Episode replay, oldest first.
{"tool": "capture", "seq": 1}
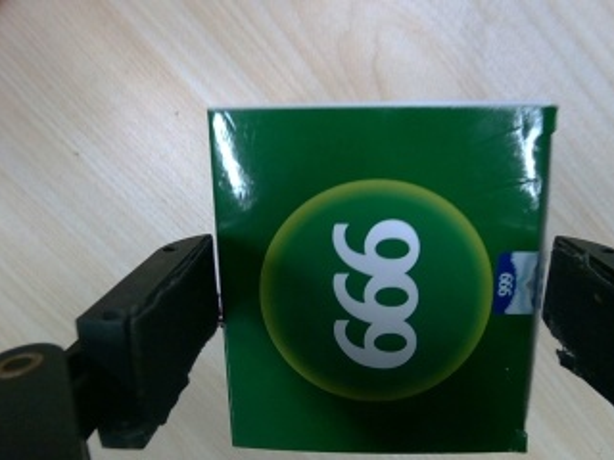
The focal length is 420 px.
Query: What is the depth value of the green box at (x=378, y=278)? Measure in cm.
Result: The z-distance from the camera to the green box at (x=378, y=278) is 8.2 cm.
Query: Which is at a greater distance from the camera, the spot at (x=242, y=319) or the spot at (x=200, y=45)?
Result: Between the spot at (x=200, y=45) and the spot at (x=242, y=319), the one that lies farther from the camera is the spot at (x=200, y=45).
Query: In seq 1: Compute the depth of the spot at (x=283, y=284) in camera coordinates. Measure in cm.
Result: From the look of it, the spot at (x=283, y=284) is 8.5 cm from the camera.
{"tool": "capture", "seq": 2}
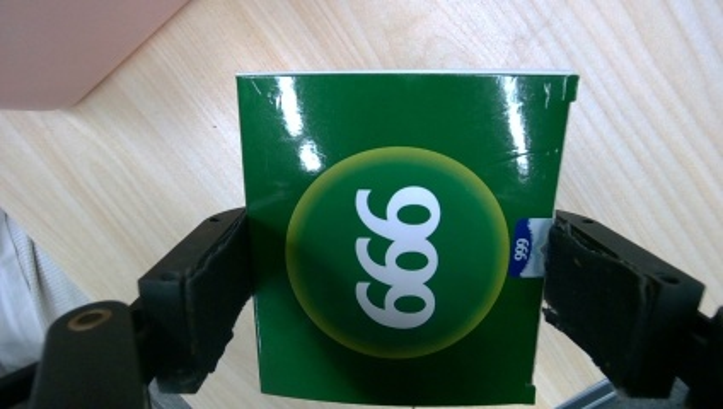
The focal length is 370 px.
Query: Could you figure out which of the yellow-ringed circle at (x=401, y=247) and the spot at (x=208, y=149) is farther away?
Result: In this photo, of the yellow-ringed circle at (x=401, y=247) and the spot at (x=208, y=149), the more distant one is the spot at (x=208, y=149).
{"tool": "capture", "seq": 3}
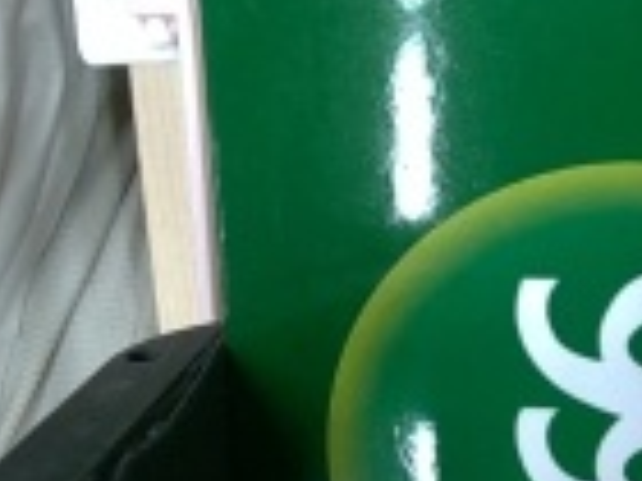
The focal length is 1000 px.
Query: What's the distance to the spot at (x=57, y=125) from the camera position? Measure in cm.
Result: Seen from the camera, the spot at (x=57, y=125) lies at a depth of 39.1 cm.
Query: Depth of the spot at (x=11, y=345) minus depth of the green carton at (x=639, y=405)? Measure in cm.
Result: The depth gap between the green carton at (x=639, y=405) and the farther spot at (x=11, y=345) is 33.3 cm.
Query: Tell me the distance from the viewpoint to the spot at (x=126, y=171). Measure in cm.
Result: The spot at (x=126, y=171) is at a depth of 42.3 cm.
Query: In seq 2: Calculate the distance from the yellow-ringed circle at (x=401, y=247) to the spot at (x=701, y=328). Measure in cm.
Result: Going straight from the yellow-ringed circle at (x=401, y=247) to the spot at (x=701, y=328) covers 5.4 cm.
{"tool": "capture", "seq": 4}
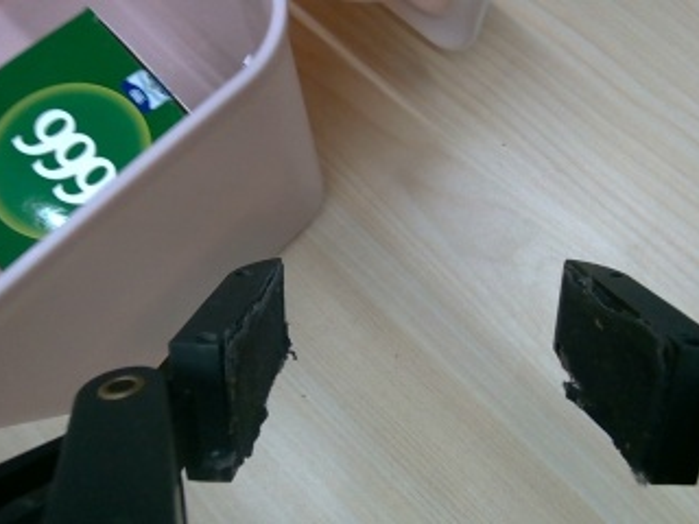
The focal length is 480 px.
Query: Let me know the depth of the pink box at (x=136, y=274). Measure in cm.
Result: The depth of the pink box at (x=136, y=274) is 13.4 cm.
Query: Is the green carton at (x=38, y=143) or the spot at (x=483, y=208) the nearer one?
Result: Between the green carton at (x=38, y=143) and the spot at (x=483, y=208), the one closer to the camera is the green carton at (x=38, y=143).
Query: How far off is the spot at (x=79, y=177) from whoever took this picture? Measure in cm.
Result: The camera depth at the spot at (x=79, y=177) is 15.4 cm.
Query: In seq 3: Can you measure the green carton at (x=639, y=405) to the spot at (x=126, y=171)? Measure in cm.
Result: The spot at (x=126, y=171) lies at a distance from the green carton at (x=639, y=405) of about 36.0 cm.
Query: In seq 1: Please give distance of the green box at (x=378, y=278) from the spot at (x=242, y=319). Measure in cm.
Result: A string stretched from the green box at (x=378, y=278) to the spot at (x=242, y=319) would measure 3.0 cm.
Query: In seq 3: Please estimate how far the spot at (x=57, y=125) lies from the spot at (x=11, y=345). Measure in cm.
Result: The 3D distance between the spot at (x=57, y=125) and the spot at (x=11, y=345) comes to 8.8 cm.
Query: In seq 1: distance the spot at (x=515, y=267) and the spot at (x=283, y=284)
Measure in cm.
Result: The real-world distance between the spot at (x=515, y=267) and the spot at (x=283, y=284) is approximately 4.6 cm.
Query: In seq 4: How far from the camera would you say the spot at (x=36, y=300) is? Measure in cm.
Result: Seen from the camera, the spot at (x=36, y=300) lies at a depth of 10.7 cm.
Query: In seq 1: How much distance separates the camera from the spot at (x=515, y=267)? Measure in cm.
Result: The camera depth at the spot at (x=515, y=267) is 7.8 cm.
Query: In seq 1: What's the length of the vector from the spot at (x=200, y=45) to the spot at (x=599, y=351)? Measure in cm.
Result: The spot at (x=200, y=45) and the spot at (x=599, y=351) sit about 16.1 cm from each other.
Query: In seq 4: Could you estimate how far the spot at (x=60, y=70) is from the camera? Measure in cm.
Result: The spot at (x=60, y=70) has a depth from the camera of 16.4 cm.
